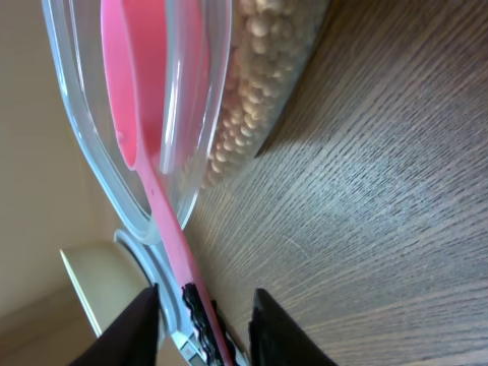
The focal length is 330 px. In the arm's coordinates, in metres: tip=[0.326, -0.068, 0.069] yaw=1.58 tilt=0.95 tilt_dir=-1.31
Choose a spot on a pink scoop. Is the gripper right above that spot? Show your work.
Pink scoop: at (140, 112)
Where the gripper would land: (368, 198)
Error right in the image ≈ -0.049 m
Error up in the image ≈ 0.039 m
Image right, in the arm's axes = (cos(yaw), sin(yaw)) = (cos(1.58), sin(1.58)) = (-0.009, 1.000)
Image up, in the arm's axes = (-sin(yaw), cos(yaw)) = (-1.000, -0.009)
Move = error right · image right + error up · image up = -0.049 · (-0.009, 1.000) + 0.039 · (-1.000, -0.009) = (-0.039, -0.049) m
New position = tip + move = (0.326, -0.068) + (-0.039, -0.049) = (0.287, -0.117) m
Length of the move = √((-0.039)² + (-0.049)²) = 0.063 m
Lined up (within 0.02 m)? 0.063 ≥ 0.02, so no
